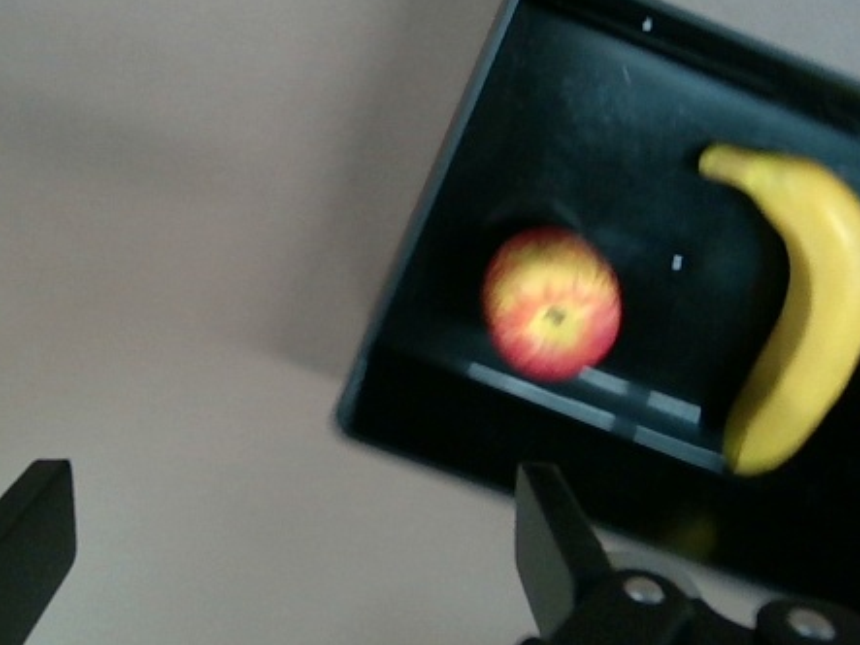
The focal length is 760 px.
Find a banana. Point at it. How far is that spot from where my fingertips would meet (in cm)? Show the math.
Where the fingertips would meet: pixel (294, 502), depth ≈ 16.4 cm
Banana: pixel (812, 350), depth ≈ 39.2 cm
Ahead = object depth - fingertip depth = 39.2 - 16.4 = 22.8 cm
Right of the fingertips ≈ 25.7 cm
Down from the fingertips ≈ 0.7 cm
Distance = √(ahead² + right² + down²) = √(22.8² + 25.7² + 0.7²) = 34.4 cm
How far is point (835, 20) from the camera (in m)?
0.383
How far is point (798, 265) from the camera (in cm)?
39.5
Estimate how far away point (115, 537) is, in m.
0.532
